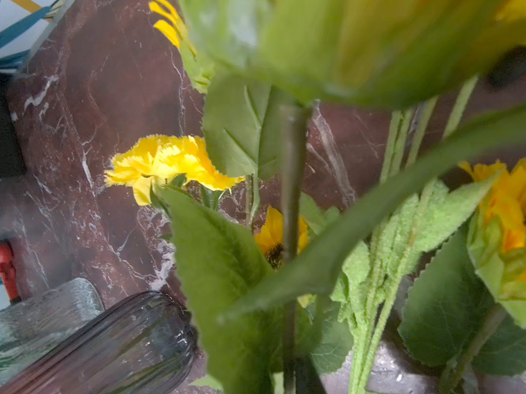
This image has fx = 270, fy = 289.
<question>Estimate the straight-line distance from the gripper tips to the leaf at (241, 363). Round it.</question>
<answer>3 centimeters</answer>
